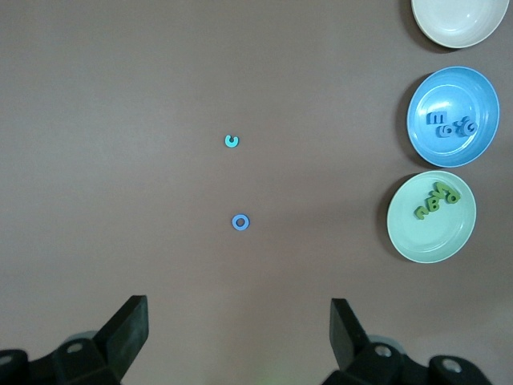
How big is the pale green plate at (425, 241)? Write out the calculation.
Physical size ~ 19.7 cm
Edges: (431, 171), (431, 262)
Apparent size = 262 - 171 = 91 px
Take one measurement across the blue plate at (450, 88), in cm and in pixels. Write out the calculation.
Physical size ~ 19.9 cm
Edges: (453, 66), (453, 167)
Apparent size = 167 - 66 = 101 px
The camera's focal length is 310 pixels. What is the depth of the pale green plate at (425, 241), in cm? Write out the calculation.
Depth = focal length * physical size / apparent size = 310 * 19.7 / 91 = 67.1 cm
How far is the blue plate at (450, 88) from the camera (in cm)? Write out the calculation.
Depth = focal length * physical size / apparent size = 310 * 19.9 / 101 = 61.1 cm
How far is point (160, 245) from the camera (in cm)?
62.3
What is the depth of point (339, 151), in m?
0.631
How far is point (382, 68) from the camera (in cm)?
61.5
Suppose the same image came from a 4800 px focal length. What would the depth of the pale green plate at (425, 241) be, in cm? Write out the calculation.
Depth = focal length * physical size / apparent size = 4800 * 19.7 / 91 = 1039.1 cm
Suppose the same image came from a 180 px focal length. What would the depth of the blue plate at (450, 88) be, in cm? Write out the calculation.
Depth = focal length * physical size / apparent size = 180 * 19.9 / 101 = 35.5 cm
